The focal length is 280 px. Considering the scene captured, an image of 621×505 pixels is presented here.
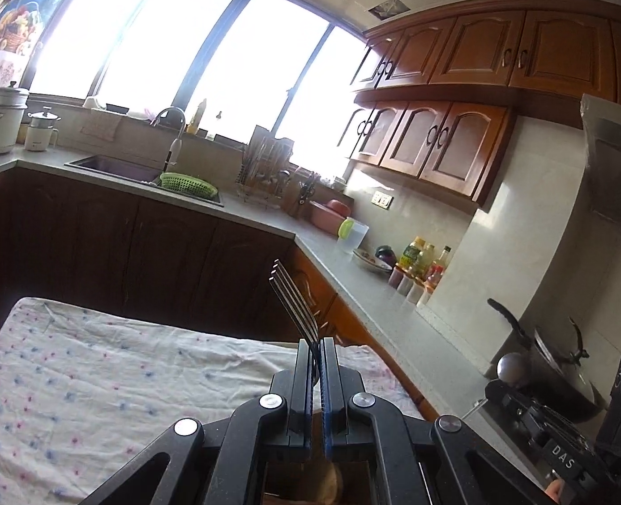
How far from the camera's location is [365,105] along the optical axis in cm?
157.1

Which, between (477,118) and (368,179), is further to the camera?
(368,179)

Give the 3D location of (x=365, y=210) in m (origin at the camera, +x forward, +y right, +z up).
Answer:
(1.554, 0.309, 0.239)

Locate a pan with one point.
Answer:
[549,364]

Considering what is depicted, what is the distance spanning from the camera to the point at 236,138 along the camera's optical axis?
147.9 cm

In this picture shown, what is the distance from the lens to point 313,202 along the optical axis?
1.42 m

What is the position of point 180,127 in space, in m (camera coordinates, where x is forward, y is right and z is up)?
(1.289, -0.695, 0.680)

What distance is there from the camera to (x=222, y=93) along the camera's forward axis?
137.7 cm

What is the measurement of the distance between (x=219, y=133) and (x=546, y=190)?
1539 mm

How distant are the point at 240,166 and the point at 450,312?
1.20 m

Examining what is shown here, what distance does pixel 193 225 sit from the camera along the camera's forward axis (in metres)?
0.96

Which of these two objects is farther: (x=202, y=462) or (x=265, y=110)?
(x=265, y=110)

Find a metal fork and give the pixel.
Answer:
[292, 299]

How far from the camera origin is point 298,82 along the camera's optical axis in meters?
1.46

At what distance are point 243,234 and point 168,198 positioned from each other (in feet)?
1.03

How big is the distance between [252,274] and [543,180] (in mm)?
1083

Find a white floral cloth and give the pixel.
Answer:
(110,395)

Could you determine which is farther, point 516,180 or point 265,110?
point 265,110

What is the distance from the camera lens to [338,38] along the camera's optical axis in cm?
141.6

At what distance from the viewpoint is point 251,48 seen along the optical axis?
4.336 feet

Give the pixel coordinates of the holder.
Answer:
(316, 502)
